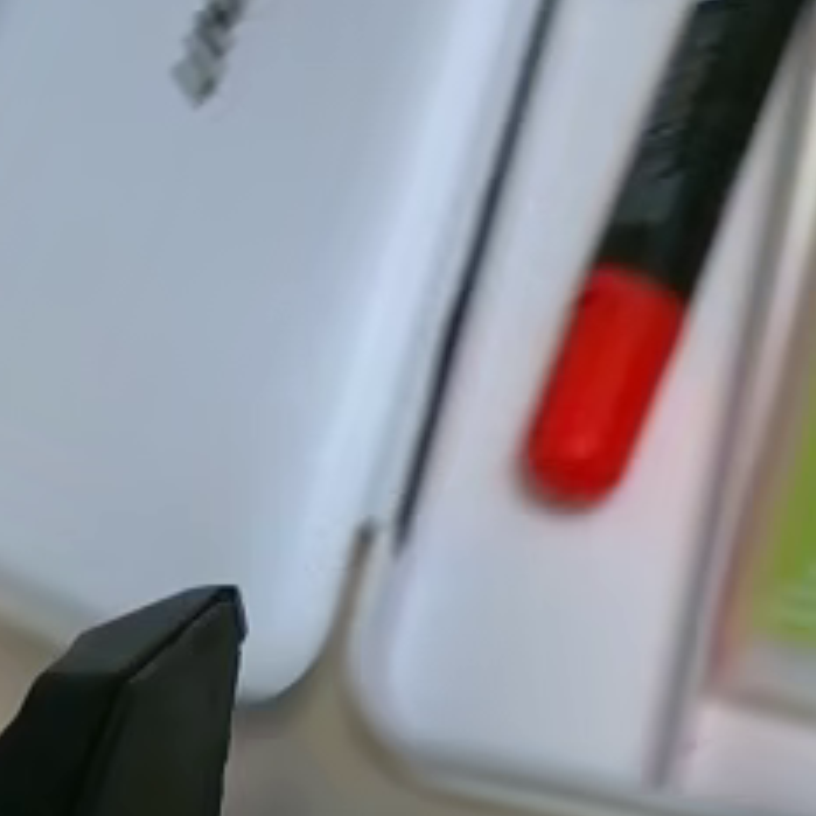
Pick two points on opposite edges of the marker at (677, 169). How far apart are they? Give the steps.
Real span ≈ 1.5 cm
Endpoints: (636, 153), (727, 189)
Span in the image = √((727 − 636)² + (189 − 153)²) = 98 px
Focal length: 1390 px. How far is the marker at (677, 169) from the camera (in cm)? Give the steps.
Distance = focal length × real span / span in the image = 1390 × 1.5 / 98 = 21.3 cm
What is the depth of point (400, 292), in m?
0.203
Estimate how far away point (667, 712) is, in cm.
18.8
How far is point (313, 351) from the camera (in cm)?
19.1
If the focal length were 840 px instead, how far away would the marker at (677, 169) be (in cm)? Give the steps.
Distance = focal length × real span / span in the image = 840 × 1.5 / 98 = 12.9 cm
